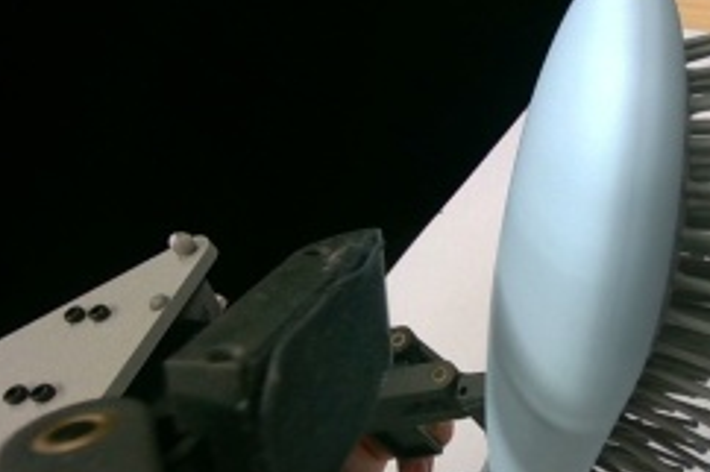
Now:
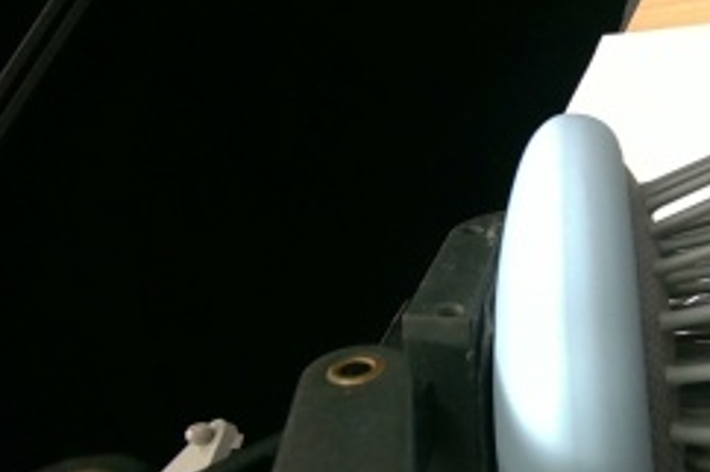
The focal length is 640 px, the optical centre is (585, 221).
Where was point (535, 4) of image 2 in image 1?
out of view
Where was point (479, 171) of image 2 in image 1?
[432, 127]
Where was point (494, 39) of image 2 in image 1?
[478, 0]
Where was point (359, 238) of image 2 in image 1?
[294, 164]
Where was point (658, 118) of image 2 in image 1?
hidden
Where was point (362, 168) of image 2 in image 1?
[314, 94]
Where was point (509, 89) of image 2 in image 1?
[481, 53]
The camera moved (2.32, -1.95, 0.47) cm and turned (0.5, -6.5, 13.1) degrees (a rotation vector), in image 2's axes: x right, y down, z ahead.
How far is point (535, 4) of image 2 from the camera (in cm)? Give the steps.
Match in image 1: out of view, so can't triangulate
Depth by eye ≈ 141.6 cm
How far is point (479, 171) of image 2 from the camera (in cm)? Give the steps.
Match in image 1: (432, 127)
Lens distortion: small
Without the rotation = (432, 127) rotated by (-0.5, 6.5, -13.1) degrees = (490, 163)
Disparity in x = 490 − 479 = 11 px
Pixels from centre = 490 − 585 = -95 px
Depth = (focal length × move right − pixels from centre × move ahead) ÷ disparity = (640 × 2.32 − (-95) × 0.47) ÷ 11 = (1484.8 − (-44.65)) ÷ 11 = 1529.45 ÷ 11 = 139.0 cm
